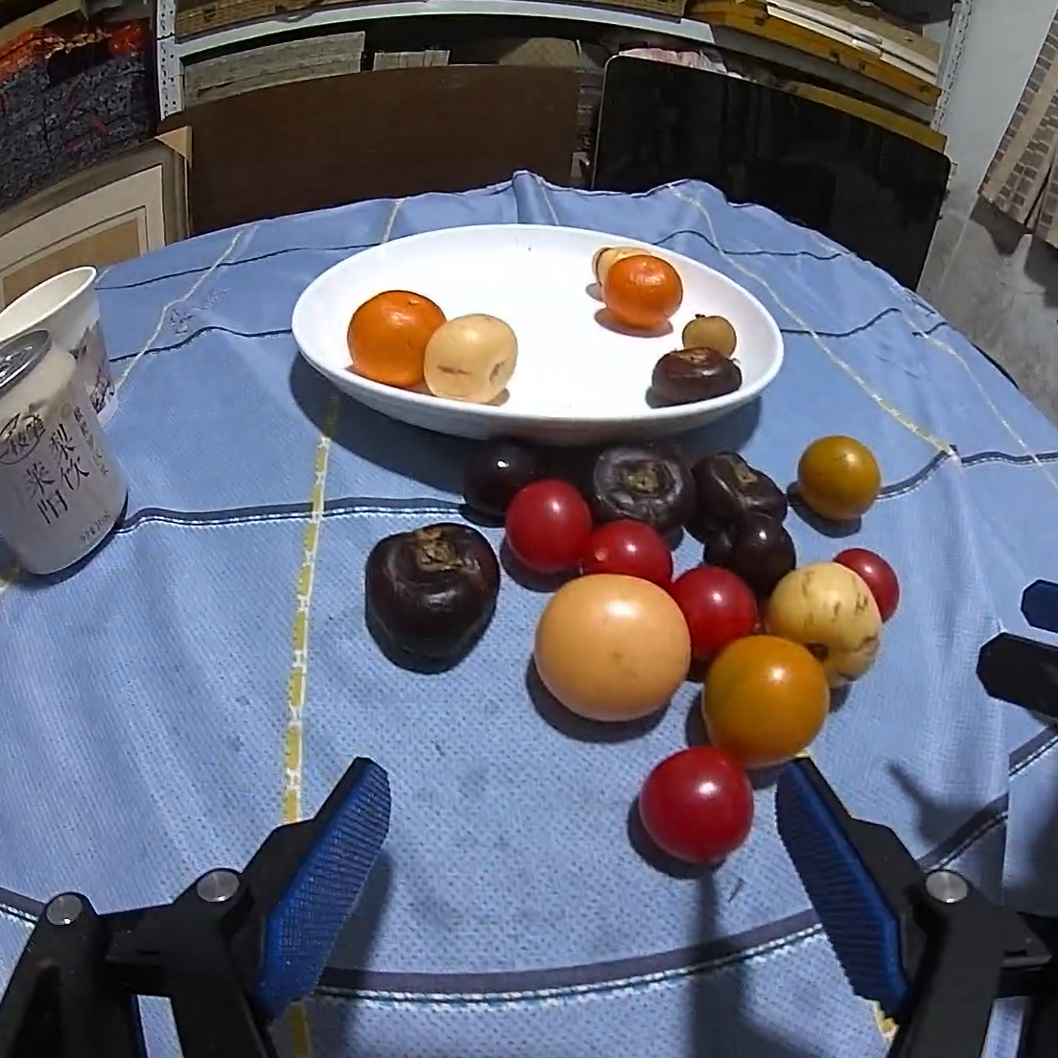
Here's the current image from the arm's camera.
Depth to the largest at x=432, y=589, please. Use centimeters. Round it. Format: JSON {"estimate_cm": 17}
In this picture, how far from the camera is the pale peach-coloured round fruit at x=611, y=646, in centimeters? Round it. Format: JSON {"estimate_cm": 16}
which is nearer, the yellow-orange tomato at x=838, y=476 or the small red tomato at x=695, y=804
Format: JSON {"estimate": "small red tomato"}
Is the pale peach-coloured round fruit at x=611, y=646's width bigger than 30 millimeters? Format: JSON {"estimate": true}
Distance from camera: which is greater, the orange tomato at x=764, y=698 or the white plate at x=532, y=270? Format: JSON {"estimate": "white plate"}
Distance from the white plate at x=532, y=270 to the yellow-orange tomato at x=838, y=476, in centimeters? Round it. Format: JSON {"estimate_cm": 26}
